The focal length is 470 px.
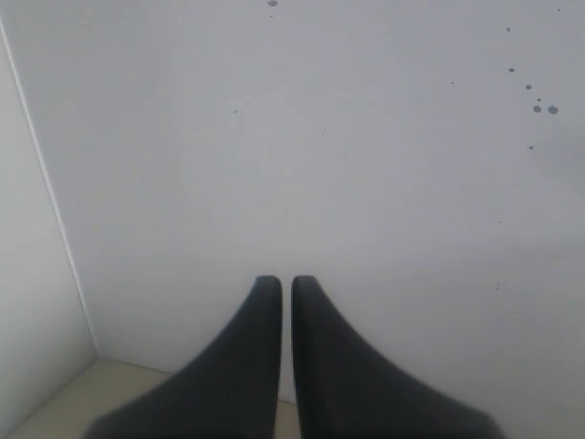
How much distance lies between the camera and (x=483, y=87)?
332 mm

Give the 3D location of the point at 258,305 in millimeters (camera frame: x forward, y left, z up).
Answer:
(103, 7, -19)

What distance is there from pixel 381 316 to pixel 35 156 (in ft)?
1.398

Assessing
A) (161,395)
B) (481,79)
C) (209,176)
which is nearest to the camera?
(161,395)

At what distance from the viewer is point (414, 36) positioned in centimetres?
33.7

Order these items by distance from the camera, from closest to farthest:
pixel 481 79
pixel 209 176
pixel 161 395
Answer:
pixel 161 395 → pixel 481 79 → pixel 209 176

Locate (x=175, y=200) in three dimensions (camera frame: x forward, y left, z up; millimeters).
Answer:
(494, 124, 20)

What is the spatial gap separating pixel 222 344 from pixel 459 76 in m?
0.308

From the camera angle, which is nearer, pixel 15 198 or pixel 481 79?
pixel 481 79

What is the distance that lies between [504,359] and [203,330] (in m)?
0.320

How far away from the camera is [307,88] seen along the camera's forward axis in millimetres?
384

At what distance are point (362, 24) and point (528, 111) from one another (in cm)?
13.3

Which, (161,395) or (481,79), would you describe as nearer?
(161,395)

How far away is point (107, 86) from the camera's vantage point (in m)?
0.468

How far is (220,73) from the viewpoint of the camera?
1.348 ft

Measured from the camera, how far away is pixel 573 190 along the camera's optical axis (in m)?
0.336

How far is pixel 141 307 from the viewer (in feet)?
1.923

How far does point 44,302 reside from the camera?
1.901 ft

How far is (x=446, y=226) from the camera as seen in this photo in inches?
15.14

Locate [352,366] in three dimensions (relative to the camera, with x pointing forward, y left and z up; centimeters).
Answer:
(7.6, -1.0, -2.3)

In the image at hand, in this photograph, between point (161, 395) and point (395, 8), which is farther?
point (395, 8)

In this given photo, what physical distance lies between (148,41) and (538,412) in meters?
0.480

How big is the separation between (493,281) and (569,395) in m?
0.119
